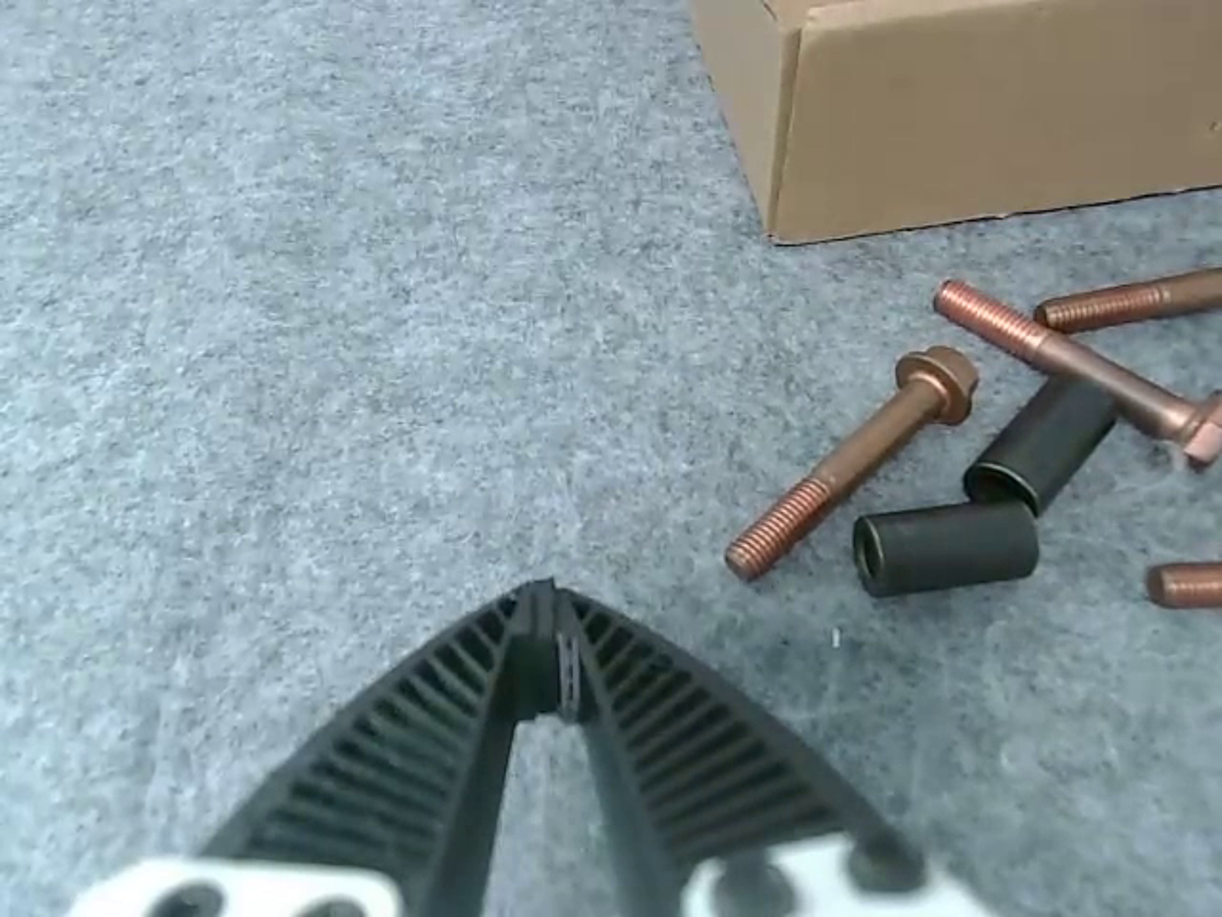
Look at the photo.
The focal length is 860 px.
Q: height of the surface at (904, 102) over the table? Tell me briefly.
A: It's 4.4 centimetres up.
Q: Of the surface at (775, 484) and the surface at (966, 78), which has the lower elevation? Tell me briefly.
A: The surface at (775, 484) is lower.
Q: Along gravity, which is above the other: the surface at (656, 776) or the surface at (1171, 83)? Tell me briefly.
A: The surface at (656, 776) is higher.
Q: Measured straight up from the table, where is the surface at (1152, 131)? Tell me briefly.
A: Its height is 2.6 centimetres.
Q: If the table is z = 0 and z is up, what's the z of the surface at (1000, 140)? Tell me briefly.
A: It's 2.9 centimetres up.
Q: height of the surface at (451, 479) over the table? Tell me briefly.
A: Its height is 0.0 centimetres.
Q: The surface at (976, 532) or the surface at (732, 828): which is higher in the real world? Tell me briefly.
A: It's the surface at (732, 828).
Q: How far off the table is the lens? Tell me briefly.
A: It's 18.0 centimetres up.
